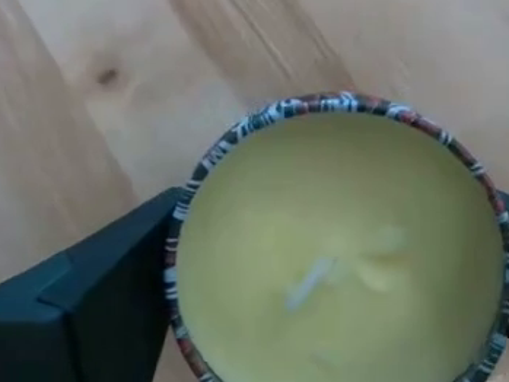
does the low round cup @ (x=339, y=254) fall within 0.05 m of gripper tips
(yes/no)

yes

